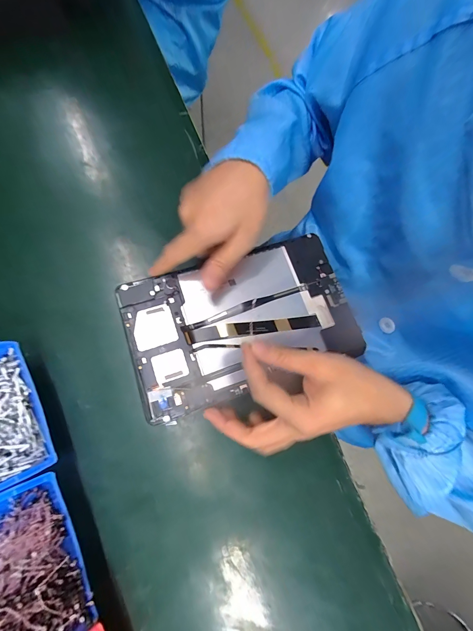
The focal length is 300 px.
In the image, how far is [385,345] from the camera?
0.369 m

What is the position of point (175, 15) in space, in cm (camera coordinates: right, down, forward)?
(-12.6, -61.8, 61.7)

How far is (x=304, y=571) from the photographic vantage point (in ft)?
0.958

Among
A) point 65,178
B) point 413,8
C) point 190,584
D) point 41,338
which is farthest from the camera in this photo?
point 65,178

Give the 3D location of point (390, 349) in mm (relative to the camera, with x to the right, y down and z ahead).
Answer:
(186, 41, 363)

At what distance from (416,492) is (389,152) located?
0.311m

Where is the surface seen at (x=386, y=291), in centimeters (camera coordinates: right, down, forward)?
(17.1, -2.8, 34.4)

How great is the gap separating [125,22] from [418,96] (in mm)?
470

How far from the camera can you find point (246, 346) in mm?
279

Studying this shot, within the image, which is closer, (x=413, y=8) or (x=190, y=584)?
(x=413, y=8)

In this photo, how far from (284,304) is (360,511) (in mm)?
231

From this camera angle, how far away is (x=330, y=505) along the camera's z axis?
0.309 m

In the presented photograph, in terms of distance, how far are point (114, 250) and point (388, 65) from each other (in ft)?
1.055

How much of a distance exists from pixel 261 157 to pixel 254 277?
0.122 metres

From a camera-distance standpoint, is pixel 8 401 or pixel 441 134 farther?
pixel 8 401

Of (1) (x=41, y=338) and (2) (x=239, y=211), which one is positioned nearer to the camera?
(2) (x=239, y=211)

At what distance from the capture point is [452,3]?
7.85 inches

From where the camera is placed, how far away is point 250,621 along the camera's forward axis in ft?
0.914

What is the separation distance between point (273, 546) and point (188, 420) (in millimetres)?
146

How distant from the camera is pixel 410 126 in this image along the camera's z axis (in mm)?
243

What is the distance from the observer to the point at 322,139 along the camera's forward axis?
39.0 cm

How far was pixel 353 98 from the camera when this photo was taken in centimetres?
27.9

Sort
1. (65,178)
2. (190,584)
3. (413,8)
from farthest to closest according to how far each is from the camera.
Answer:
1. (65,178)
2. (190,584)
3. (413,8)
